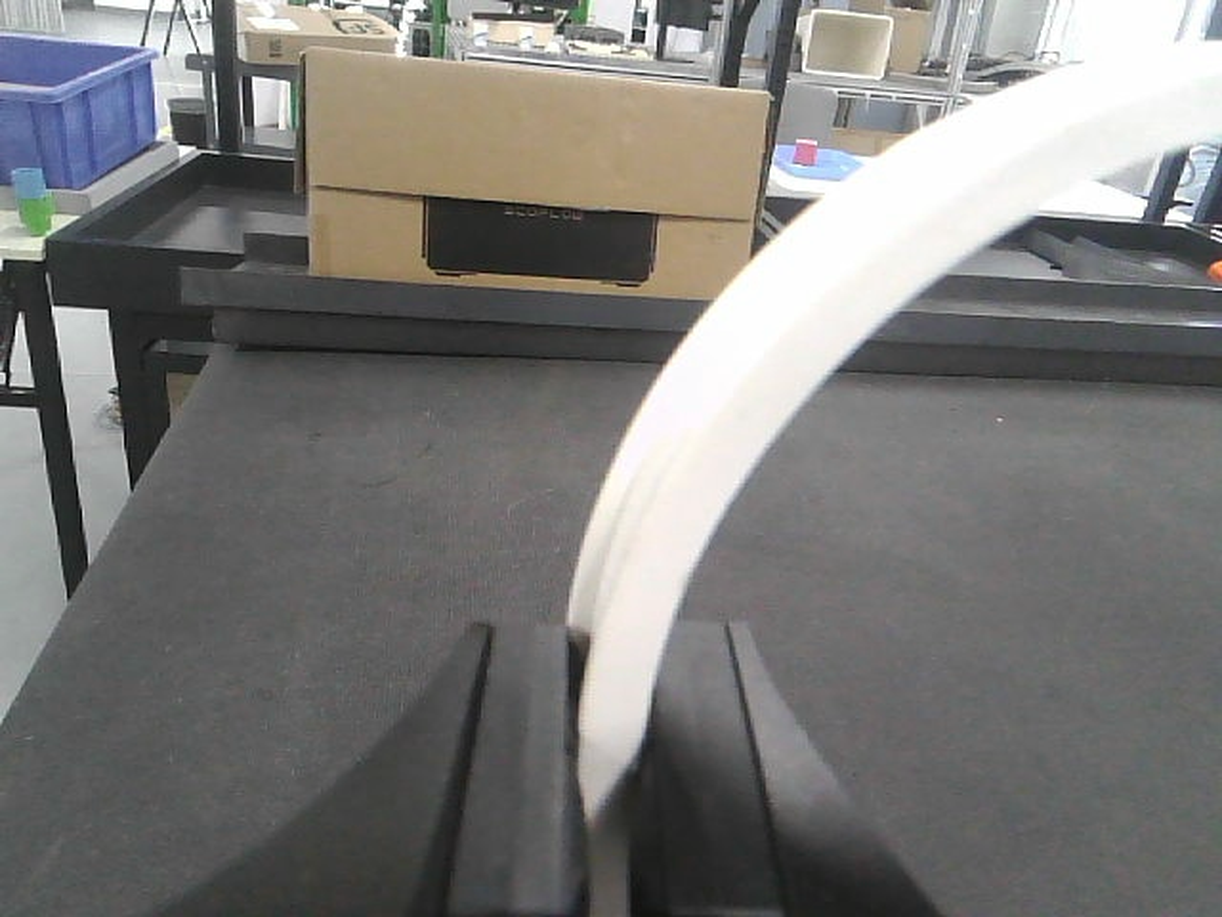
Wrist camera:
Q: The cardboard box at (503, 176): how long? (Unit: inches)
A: Somewhere around 18 in.
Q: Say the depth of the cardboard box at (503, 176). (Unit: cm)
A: About 94 cm.
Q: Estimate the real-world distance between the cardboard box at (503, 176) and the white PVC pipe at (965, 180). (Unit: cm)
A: About 89 cm, straight-line.
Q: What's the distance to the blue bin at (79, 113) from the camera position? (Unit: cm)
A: Approximately 140 cm.
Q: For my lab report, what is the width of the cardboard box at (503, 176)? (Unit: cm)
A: Best guess: 21 cm.
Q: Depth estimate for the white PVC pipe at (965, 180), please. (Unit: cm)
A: Depth: 9 cm.
